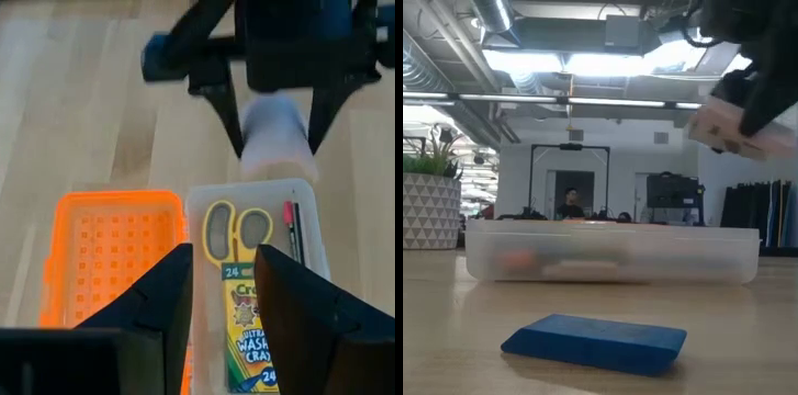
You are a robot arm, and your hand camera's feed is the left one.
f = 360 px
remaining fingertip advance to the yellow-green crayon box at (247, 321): 0.17 m
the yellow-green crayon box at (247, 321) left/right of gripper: right
